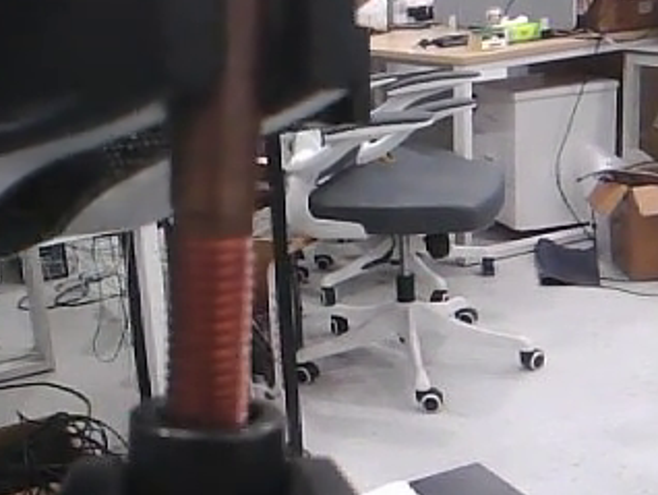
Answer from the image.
[request] Compute the depth of the surface at (x=61, y=129) in camera coordinates. Answer in metres.
[reply] About 0.11 meters from the camera.
[request] What's nearer the camera in this picture, the surface at (x=85, y=65) or the surface at (x=452, y=228)?
[reply] The surface at (x=85, y=65) sits closer.
[request] Depth check: is the surface at (x=476, y=56) in front of the surface at (x=13, y=386) from the camera's point of view?
[reply] nope
[request] How far away does the surface at (x=121, y=377) sit from the point where this was shot, in metres?
[reply] Estimated at 2.66 meters.
[request] Please determine how far apart the surface at (x=9, y=272) and the surface at (x=452, y=228) are. Answer in metres.
[reply] Approximately 1.66 meters.
